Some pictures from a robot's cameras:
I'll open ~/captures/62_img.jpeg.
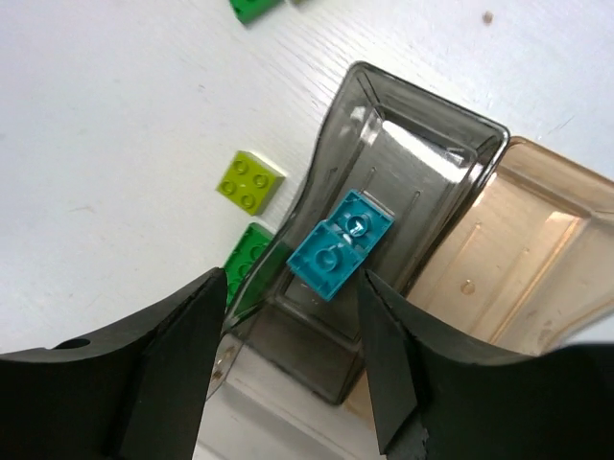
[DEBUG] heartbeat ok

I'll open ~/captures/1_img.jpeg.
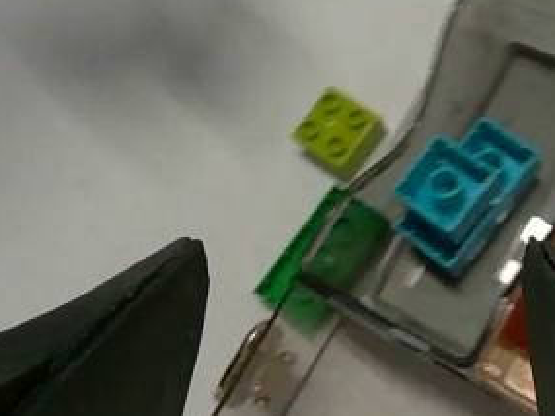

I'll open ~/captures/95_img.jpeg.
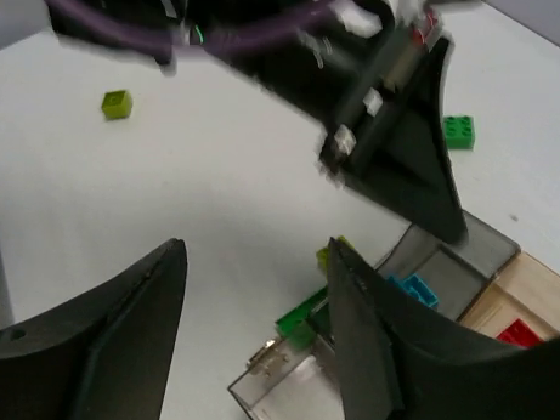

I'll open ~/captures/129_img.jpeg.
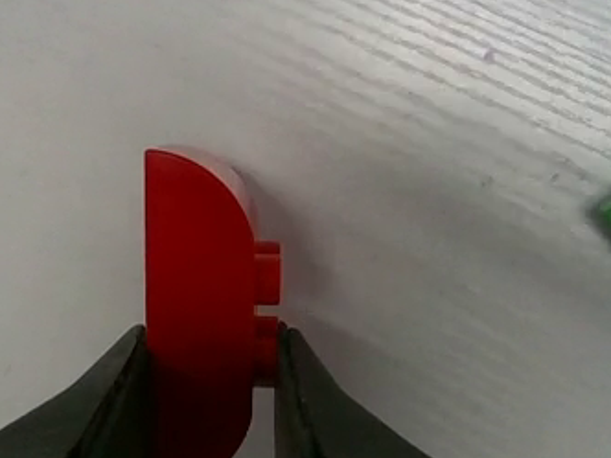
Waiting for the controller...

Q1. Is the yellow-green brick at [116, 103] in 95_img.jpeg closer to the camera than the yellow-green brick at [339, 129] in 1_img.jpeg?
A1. Nope.

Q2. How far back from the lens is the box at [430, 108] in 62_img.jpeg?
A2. 7.1 inches.

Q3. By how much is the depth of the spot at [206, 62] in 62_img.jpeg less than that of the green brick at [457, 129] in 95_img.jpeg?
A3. 10.0 inches.

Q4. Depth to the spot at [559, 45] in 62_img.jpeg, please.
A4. 8.3 inches.

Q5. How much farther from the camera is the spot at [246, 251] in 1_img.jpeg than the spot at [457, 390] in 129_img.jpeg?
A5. 8.2 inches.

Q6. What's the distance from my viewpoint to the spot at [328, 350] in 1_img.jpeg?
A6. 13.7 inches.

